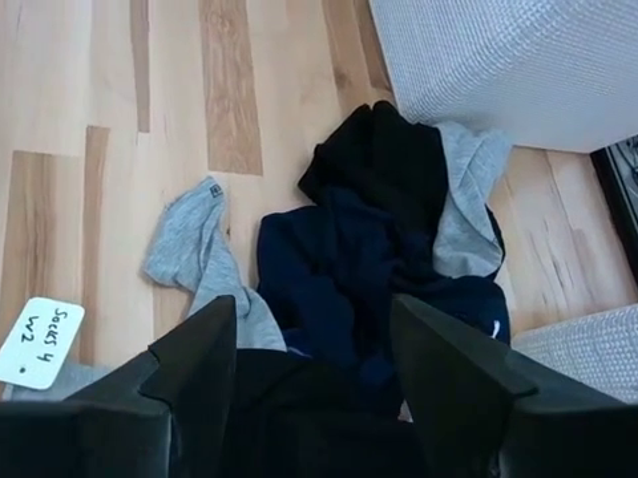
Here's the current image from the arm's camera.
- The black garment at (301, 430): which way does the paper tag have to move to get there, right or left?
- Right.
- Vertical direction only, in the image: which way is the paper tag from the small grey sock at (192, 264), up or down?
- Down.
- Is the paper tag narrow enough for fingers limited to a 0.7in opening? Yes or no?
- No.
- Which side of the image would the black garment at (301, 430) move toward on its way to the small grey sock, the left or the right?
- Left.
